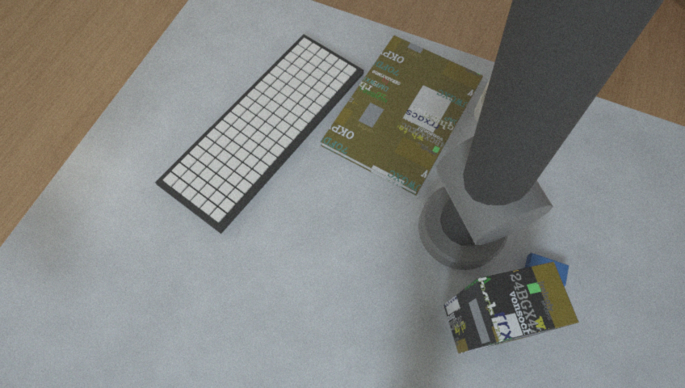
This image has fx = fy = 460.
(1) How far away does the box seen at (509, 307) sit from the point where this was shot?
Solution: 467 mm
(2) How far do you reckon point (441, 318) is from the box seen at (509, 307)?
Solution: 166 mm
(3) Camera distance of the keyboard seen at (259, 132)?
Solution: 711 mm
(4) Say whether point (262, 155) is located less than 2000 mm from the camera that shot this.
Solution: yep
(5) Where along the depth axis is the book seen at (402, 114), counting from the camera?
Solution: 733 mm
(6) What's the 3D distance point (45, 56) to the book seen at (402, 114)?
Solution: 1490 mm
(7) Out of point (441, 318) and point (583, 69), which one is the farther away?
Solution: point (441, 318)
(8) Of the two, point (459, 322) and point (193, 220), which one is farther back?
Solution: point (193, 220)
